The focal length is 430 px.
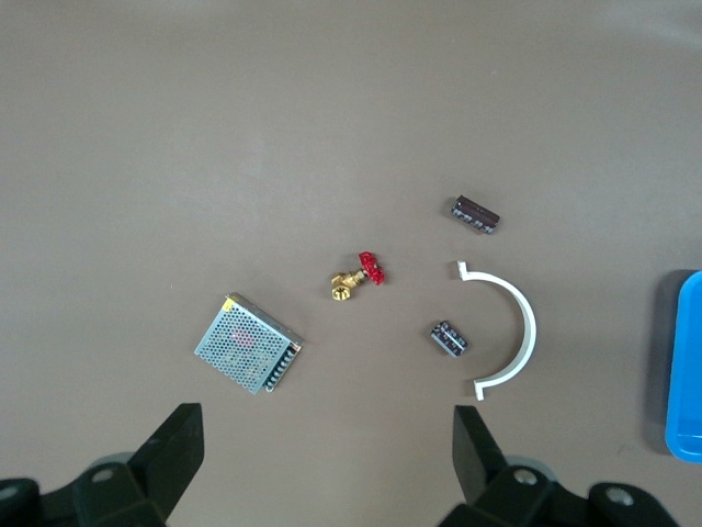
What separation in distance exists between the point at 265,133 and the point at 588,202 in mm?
467

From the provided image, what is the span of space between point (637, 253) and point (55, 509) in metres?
0.678

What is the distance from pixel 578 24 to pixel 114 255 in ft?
2.446

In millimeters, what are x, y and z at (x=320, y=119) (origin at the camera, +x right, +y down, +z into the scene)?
(-48, -213, 609)

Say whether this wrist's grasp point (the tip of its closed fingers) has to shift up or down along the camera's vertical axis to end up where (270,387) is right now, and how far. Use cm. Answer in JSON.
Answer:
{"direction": "down", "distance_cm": 11.5}

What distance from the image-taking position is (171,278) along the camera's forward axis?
648 millimetres

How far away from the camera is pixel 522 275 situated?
1.977 feet

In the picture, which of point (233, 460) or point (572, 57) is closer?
point (572, 57)

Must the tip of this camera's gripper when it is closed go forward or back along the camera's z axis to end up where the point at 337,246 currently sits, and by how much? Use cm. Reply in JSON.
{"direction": "forward", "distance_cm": 45.8}

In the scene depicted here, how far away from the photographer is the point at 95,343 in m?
0.668

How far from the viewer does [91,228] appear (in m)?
0.653

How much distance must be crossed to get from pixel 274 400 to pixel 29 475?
44.1 centimetres

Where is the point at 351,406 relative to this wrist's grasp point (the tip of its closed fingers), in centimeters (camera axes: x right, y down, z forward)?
(0.6, 14.7, 47.7)

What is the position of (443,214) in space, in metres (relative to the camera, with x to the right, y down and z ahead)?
(0.127, -0.076, 0.606)

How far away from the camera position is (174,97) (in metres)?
0.624

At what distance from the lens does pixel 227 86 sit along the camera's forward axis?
61.6 cm

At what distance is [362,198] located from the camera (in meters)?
0.613

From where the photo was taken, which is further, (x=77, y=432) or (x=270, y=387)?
(x=77, y=432)

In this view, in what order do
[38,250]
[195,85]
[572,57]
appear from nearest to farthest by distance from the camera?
[572,57]
[195,85]
[38,250]

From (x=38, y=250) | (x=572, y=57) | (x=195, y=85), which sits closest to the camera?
(x=572, y=57)

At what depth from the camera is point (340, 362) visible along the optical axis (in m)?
0.637

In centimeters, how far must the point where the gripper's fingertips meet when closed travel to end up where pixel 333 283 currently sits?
44.1

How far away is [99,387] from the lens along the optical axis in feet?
2.211

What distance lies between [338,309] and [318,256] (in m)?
0.083

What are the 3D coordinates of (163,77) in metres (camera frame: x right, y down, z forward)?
(-0.281, -0.282, 0.623)

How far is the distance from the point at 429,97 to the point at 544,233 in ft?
0.820

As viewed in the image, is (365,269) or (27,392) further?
(27,392)
